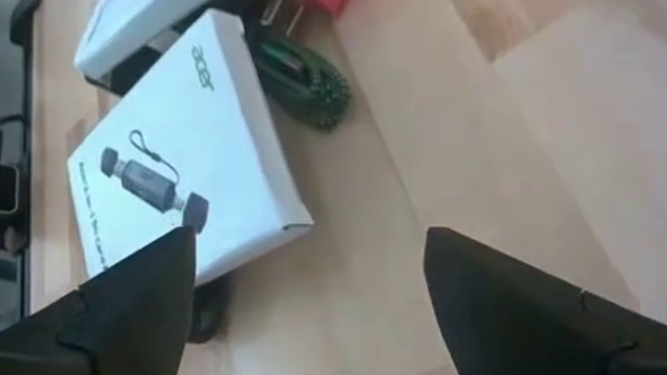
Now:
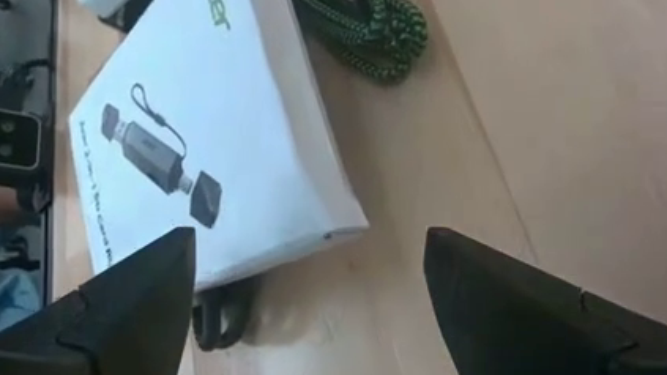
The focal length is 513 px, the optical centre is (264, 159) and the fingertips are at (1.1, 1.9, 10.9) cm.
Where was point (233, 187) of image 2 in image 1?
[217, 202]
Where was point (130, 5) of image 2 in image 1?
[118, 70]
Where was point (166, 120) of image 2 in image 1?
[161, 157]
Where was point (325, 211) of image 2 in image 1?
[283, 213]
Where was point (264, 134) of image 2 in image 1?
[240, 162]
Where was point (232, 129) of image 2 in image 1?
[216, 161]
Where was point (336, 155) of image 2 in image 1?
[290, 175]
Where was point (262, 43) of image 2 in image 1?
[238, 100]
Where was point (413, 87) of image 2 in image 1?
[343, 132]
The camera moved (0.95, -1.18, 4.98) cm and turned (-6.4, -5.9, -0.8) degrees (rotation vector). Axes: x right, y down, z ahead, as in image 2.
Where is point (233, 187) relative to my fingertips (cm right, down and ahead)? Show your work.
Same point in image 1: (217, 202)
Lens distortion: small
Without the rotation = (217, 202) rotated by (6.4, 5.9, 0.8) degrees = (270, 144)
Parallax in y = 144 - 187 = -43 px
Pixels from centre = 144 - 159 = -15 px
Depth = (focal length * move down - pixels from centre * move ahead) / parallax = (513 * (-1.18) - (-15) * 4.98) / (-43) = (-605.34 - (-74.7)) / (-43) = -530.64 / (-43) = 12.3 cm
Right of the camera = (x - centre x) * depth / focal length = (233 - 264) * 12.3 / 513 = -0.7 cm
Down from the camera = (y - centre y) * depth / focal length = (187 - 159) * 12.3 / 513 = 0.7 cm
Offset = (right, down, depth) - fingertips = (-0.7, 0.7, 12.3) - (1.1, 1.9, 10.9) = (-1.8, -1.2, 1.4) cm
If I closed now, would that point be between the fingertips? no
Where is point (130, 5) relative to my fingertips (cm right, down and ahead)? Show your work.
Same point in image 1: (118, 70)
Lens distortion: small
Without the rotation = (118, 70) rotated by (6.4, 5.9, 0.8) degrees = (172, 11)
Parallax in x = 172 - 130 = 42 px
Pixels from centre = 172 - 264 = -92 px
Depth = (focal length * move right - pixels from centre * move ahead) / parallax = (513 * 0.95 - (-92) * 4.98) / 42 = (487.35 - (-458.16)) / 42 = 945.51 / 42 = 22.5 cm
Right of the camera = (x - centre x) * depth / focal length = (130 - 264) * 22.5 / 513 = -5.9 cm
Down from the camera = (y - centre y) * depth / focal length = (5 - 159) * 22.5 / 513 = -6.8 cm
Offset = (right, down, depth) - fingertips = (-5.9, -6.8, 22.5) - (1.1, 1.9, 10.9) = (-7.0, -8.7, 11.6) cm
If I closed now, would that point be between the fingertips? no
